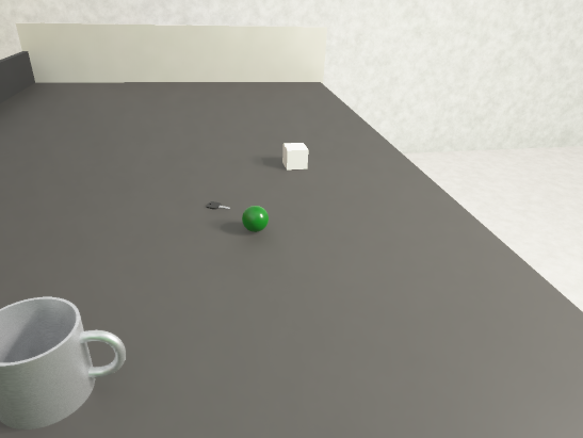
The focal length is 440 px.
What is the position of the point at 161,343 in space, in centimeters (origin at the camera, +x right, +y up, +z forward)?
(-14.5, -13.9, 48.0)

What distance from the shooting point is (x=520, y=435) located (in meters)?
0.402

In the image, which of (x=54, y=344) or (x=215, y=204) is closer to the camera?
(x=54, y=344)

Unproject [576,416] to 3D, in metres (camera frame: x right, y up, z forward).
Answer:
(0.272, -0.189, 0.424)

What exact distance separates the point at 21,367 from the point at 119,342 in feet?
0.266

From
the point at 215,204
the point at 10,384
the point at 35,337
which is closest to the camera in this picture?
the point at 10,384

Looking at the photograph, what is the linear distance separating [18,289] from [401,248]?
54.1cm

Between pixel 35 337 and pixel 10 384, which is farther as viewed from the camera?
pixel 35 337

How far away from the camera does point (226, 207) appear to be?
77.8 centimetres

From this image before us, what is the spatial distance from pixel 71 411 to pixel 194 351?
0.425 feet

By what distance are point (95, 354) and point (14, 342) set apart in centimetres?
7.9

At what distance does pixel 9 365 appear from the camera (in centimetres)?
34.2

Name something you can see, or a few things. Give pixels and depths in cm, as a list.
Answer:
- mug (45,375): 36.1 cm
- cube (295,156): 94.0 cm
- ball (255,219): 68.3 cm

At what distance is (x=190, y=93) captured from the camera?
157.3cm

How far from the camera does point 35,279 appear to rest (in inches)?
22.48

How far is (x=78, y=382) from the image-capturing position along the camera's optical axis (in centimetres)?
39.3

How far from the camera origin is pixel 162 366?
45.1cm

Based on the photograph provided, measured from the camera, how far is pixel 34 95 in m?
1.468
